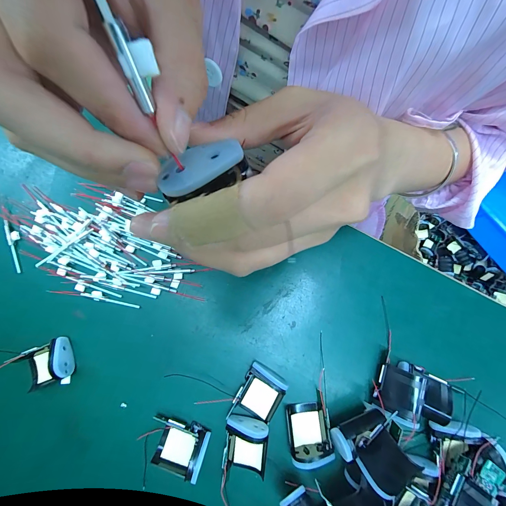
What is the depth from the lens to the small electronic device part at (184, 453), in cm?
22.4
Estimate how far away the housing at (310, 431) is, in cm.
22.7
